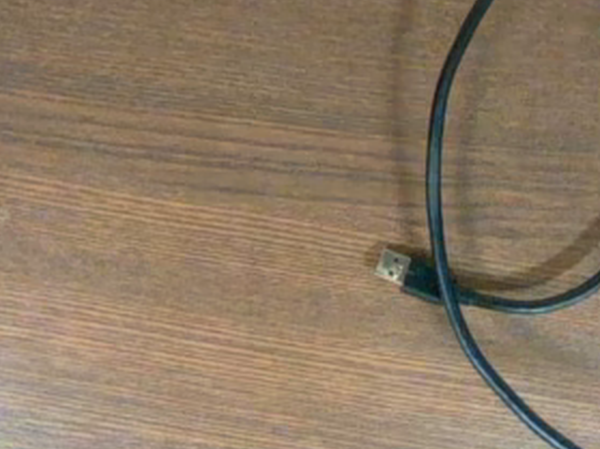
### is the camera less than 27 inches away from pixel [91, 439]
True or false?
true

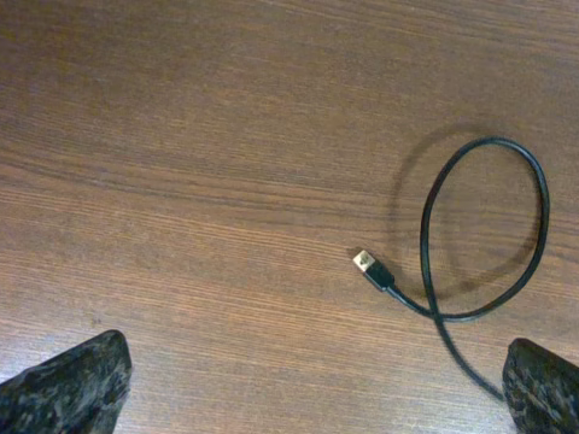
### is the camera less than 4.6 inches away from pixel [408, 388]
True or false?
false

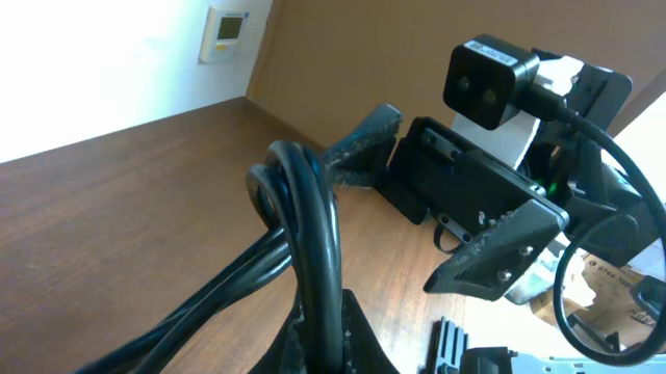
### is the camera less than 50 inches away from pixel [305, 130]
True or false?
true

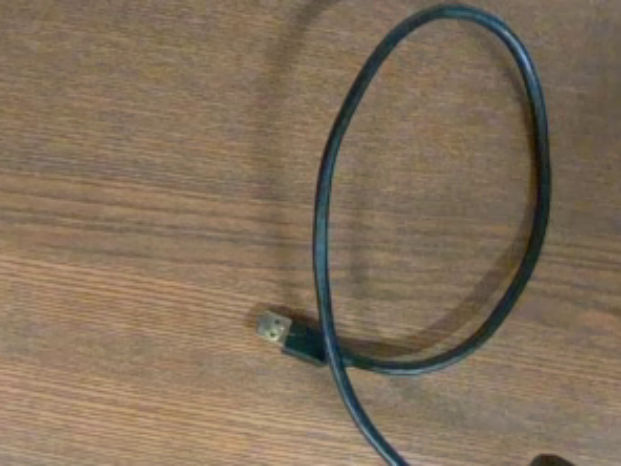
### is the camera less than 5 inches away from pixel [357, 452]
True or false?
false

